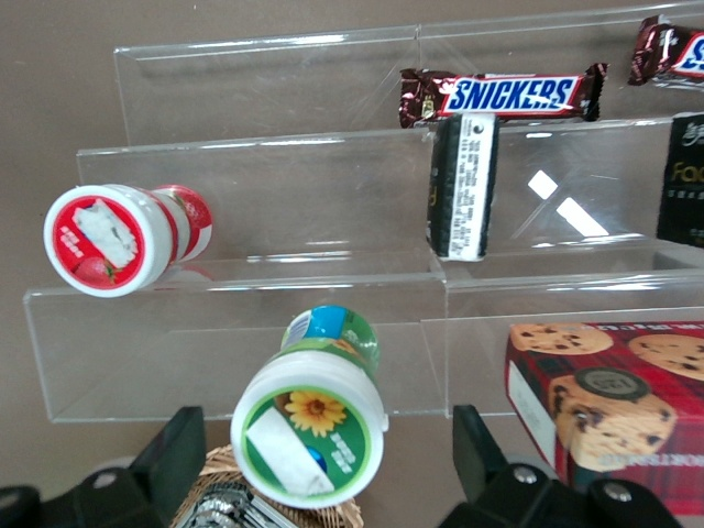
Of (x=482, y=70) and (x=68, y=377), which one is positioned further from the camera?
(x=482, y=70)

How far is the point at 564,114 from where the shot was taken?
297mm

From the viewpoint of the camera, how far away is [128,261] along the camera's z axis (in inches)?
7.91

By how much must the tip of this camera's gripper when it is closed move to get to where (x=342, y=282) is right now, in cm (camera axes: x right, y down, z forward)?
(0.2, -4.4, 7.3)

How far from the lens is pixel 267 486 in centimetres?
15.0

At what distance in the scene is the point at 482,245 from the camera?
222 millimetres

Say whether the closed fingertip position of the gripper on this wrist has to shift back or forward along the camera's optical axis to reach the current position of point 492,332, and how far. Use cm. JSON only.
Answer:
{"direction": "forward", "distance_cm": 7.6}

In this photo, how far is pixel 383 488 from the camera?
413 millimetres

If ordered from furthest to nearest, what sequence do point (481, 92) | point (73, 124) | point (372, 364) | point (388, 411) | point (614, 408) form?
point (73, 124) > point (481, 92) > point (388, 411) > point (372, 364) > point (614, 408)

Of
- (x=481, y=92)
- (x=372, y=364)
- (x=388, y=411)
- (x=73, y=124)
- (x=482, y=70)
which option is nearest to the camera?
(x=372, y=364)

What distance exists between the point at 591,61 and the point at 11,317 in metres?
0.56

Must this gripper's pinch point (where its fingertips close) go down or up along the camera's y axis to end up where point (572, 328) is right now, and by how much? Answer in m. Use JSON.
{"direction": "up", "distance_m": 0.021}

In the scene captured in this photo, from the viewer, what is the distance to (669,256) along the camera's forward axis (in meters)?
0.26

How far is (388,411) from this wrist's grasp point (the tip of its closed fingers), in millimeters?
87

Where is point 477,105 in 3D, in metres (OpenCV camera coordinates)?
(0.084, -0.112, 0.295)

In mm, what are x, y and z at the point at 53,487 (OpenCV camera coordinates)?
(-311, 229, 430)

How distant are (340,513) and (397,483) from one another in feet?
0.21

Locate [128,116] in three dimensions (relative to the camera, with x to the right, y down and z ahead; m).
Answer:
(-0.193, -0.125, 0.355)

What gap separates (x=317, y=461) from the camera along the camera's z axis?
0.15 metres

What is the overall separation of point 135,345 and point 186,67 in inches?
8.97

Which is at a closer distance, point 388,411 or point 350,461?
point 350,461

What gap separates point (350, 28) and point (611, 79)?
0.691ft

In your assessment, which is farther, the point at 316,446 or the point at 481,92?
the point at 481,92

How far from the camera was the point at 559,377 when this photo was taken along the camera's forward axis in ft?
0.55

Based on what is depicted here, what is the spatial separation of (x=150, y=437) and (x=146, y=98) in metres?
0.32

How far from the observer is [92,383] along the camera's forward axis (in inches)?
9.80

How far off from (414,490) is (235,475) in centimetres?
17.2
